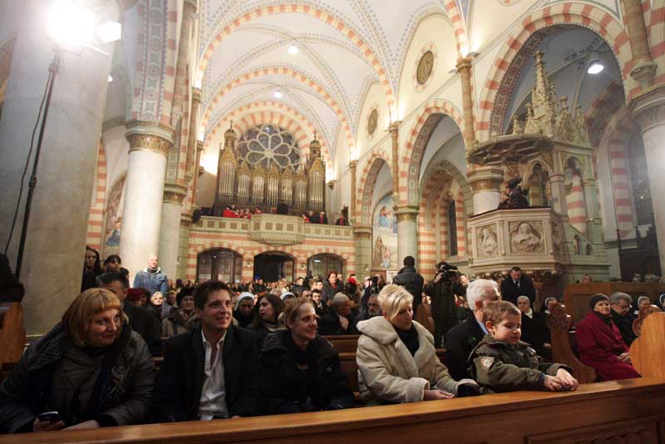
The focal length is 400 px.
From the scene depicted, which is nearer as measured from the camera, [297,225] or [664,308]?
[664,308]

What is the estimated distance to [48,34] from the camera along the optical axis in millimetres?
3203

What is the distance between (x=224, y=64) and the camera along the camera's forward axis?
1720 cm

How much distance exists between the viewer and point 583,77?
38.0 feet

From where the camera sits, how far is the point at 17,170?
9.95ft

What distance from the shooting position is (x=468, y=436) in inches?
57.7

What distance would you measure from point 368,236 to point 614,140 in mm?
10170

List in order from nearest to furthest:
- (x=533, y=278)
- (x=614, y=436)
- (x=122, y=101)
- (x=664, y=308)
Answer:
1. (x=614, y=436)
2. (x=664, y=308)
3. (x=533, y=278)
4. (x=122, y=101)

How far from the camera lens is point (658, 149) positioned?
5.96 meters

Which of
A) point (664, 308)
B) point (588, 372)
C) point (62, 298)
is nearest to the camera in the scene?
point (62, 298)

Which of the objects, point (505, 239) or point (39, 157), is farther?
point (505, 239)

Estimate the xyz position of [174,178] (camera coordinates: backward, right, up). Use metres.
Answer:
(-10.16, -4.00, 1.10)

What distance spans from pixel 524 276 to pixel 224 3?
13.0 metres

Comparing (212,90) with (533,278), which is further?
(212,90)

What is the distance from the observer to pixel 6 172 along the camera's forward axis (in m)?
3.02

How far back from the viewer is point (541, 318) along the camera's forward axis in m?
4.22

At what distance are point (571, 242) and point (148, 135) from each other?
8071 mm

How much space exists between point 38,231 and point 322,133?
770 inches

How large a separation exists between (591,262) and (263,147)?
17569mm

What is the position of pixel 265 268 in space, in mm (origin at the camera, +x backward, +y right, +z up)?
(-19250, -3199, -2206)

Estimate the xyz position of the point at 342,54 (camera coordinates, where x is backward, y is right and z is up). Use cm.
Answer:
(-1702, 44, 708)

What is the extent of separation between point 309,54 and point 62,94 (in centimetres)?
1567

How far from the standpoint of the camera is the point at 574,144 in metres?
8.30
